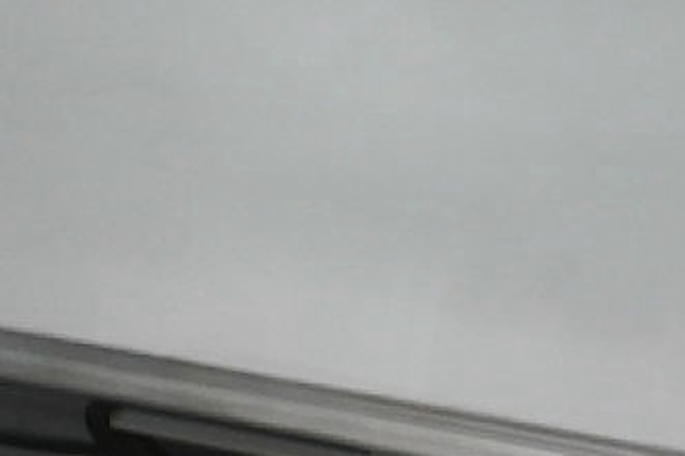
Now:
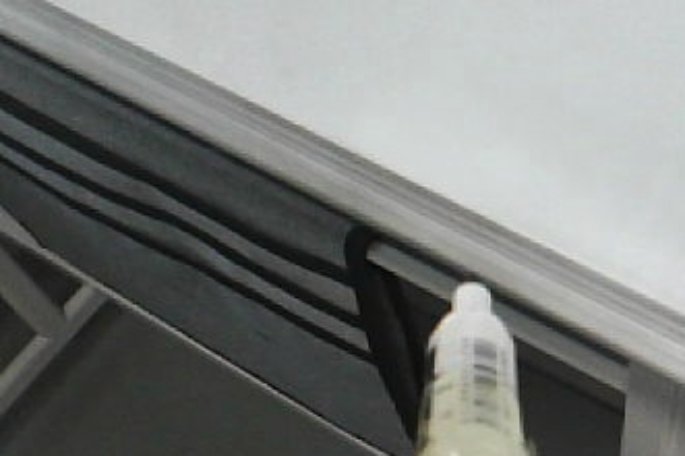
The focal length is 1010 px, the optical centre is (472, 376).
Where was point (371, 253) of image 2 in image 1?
[115, 422]
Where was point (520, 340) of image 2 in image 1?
out of view
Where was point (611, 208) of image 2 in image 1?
[280, 319]
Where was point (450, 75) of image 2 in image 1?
[104, 242]
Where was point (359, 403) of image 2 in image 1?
out of view
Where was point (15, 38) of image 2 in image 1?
out of view
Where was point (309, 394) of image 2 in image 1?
out of view
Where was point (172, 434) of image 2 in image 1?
out of view
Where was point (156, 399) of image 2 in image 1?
out of view
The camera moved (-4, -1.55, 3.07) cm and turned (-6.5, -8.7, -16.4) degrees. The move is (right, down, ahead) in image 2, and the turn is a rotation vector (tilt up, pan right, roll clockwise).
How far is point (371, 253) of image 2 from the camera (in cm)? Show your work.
In image 1: (115, 422)
Lens distortion: small
With the camera's turn undone = (115, 422) rotated by (6.5, 8.7, 16.4) degrees = (294, 231)
Parallax in x = 294 − 371 = -77 px
Pixels from centre = 294 − 472 = -178 px
Depth = (focal length × move right − pixels from centre × move ahead) / parallax = (1010 × (-4) − (-178) × 3.07) / (-77) = (-4040 − (-546.46)) / (-77) = -3493.54 / (-77) = 45.4 cm
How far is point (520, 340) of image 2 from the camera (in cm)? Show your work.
In image 1: out of view, so can't triangulate
Estimated depth ≈ 44.9 cm
